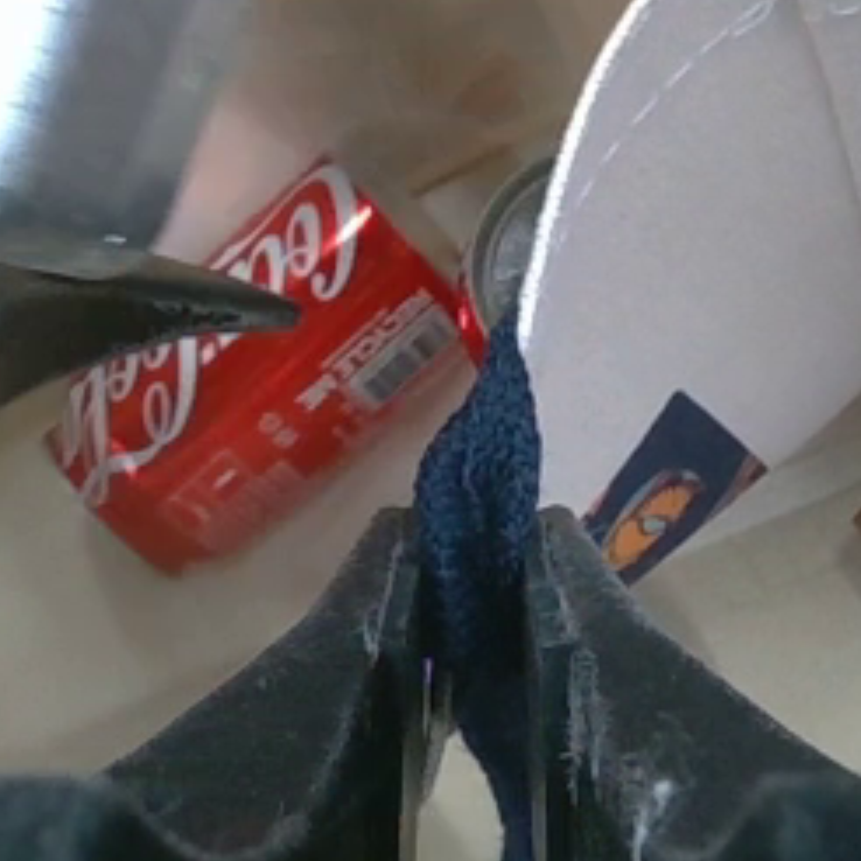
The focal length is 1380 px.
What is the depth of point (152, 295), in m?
0.215
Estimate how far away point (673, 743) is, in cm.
8.4
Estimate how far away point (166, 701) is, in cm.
39.7
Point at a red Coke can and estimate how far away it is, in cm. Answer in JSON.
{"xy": [194, 439], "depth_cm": 34.5}
